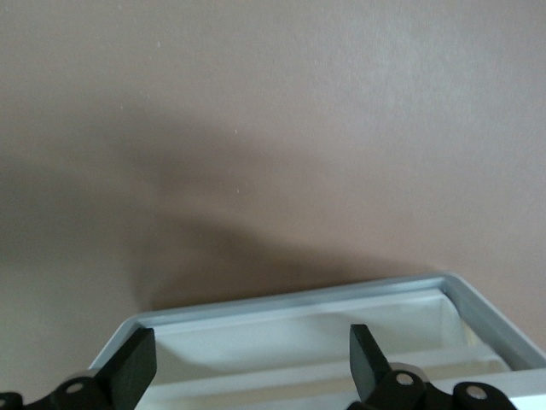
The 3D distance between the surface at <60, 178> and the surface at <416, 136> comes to 0.276 m.
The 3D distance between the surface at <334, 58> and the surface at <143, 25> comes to 0.133 m.
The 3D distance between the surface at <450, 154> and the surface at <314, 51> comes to 0.125 m.
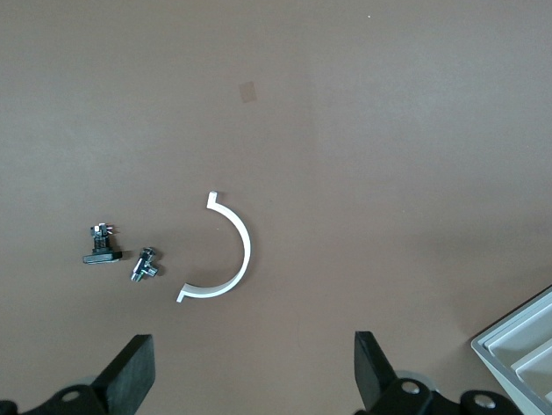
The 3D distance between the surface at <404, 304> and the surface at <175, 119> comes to 0.488 m.
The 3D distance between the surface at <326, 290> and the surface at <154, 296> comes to 0.297 m.
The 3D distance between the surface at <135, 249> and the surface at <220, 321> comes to 0.191 m.
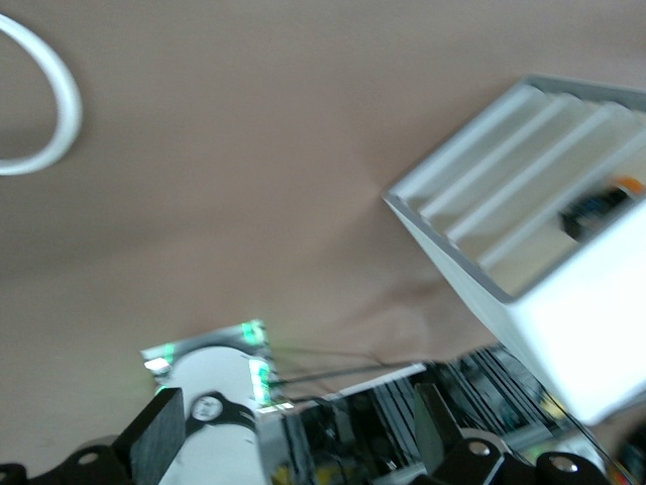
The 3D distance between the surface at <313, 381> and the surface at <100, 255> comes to 0.458 m.
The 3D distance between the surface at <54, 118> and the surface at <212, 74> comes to 0.180 m.
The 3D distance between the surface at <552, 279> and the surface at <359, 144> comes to 0.308 m.
